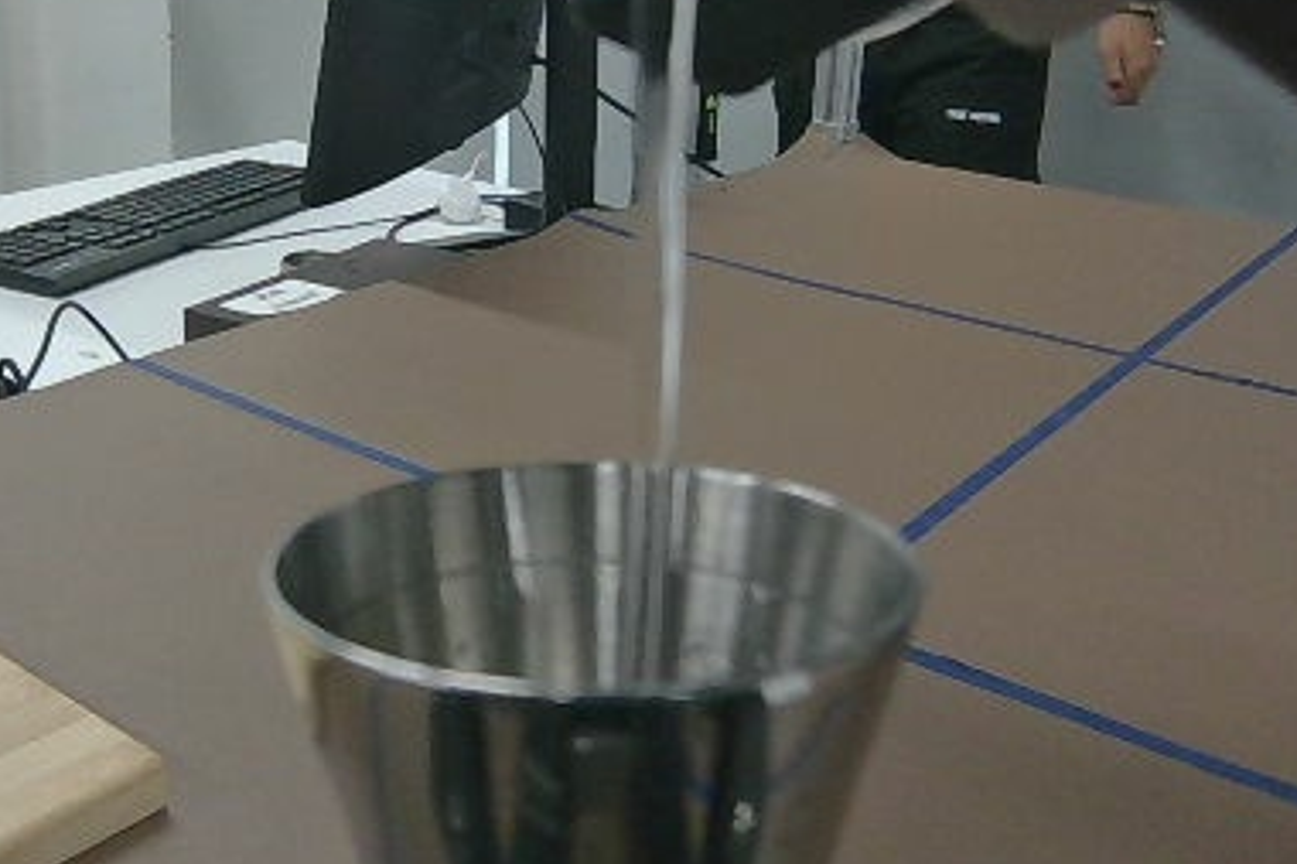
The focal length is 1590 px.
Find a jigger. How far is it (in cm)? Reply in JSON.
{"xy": [540, 599], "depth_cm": 22.5}
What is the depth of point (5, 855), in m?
0.434
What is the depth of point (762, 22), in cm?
13.1
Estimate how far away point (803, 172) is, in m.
1.342
